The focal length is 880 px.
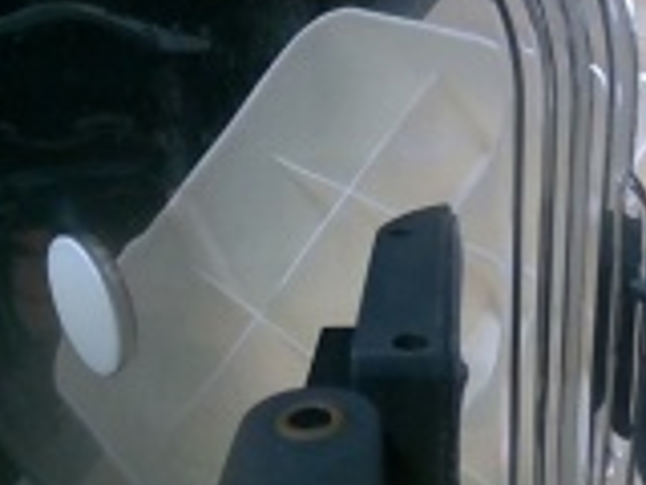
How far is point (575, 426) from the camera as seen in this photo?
3.75 inches

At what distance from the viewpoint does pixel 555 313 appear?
0.092 metres

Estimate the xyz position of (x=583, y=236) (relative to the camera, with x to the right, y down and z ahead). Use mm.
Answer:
(28, -1, 90)

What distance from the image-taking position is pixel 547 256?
0.297 ft

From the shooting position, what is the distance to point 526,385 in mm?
95

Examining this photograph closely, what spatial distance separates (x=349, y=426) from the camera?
7.1cm

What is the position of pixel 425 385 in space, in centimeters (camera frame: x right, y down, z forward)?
(0.9, 1.3, 7.6)

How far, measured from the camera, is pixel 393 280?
0.089 meters

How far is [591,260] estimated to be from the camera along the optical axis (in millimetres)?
91

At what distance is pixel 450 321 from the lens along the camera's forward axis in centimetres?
8.2

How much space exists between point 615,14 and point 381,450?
49 mm

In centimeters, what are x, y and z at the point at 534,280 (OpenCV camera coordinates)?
(2.3, 0.4, 9.1)

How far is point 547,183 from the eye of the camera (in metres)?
0.089
